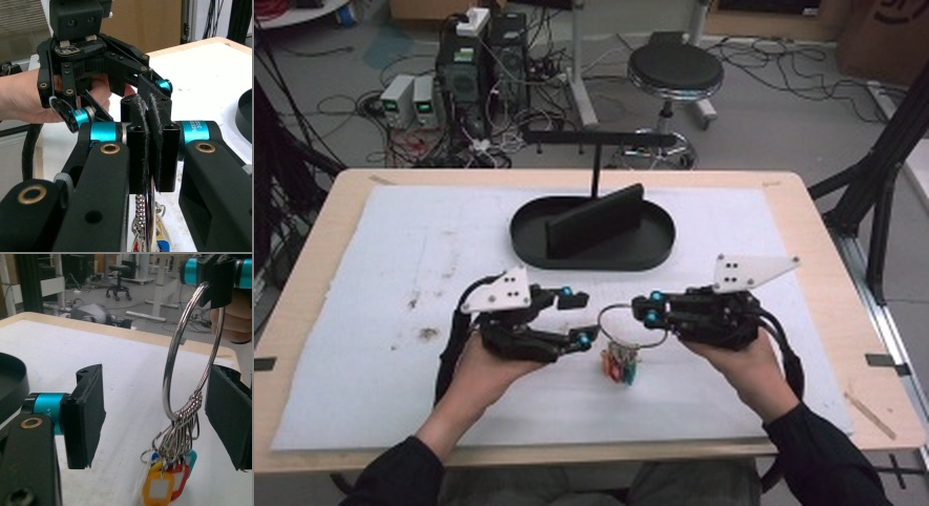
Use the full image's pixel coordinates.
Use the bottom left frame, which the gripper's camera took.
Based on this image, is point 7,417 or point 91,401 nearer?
point 91,401

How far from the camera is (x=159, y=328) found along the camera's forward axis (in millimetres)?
2435

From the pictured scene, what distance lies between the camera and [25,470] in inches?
2.07

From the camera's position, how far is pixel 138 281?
411.1cm

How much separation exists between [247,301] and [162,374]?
0.208 meters

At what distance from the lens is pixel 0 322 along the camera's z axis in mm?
577

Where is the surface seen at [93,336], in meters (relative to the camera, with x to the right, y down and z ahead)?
(-0.070, -0.096, 0.507)

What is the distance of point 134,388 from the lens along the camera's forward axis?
34.3 cm

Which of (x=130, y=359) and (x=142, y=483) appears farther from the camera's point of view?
(x=130, y=359)

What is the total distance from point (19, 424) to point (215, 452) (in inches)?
9.12

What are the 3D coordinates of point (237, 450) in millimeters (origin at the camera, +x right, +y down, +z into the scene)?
(39, 25, 77)

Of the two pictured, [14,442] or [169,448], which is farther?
[169,448]

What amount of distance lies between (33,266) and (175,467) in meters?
1.321

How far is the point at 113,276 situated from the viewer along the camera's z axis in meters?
3.816

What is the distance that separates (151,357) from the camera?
0.438m

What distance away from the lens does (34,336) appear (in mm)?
483

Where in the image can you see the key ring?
[186, 353]

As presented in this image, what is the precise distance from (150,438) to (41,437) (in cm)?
21.0
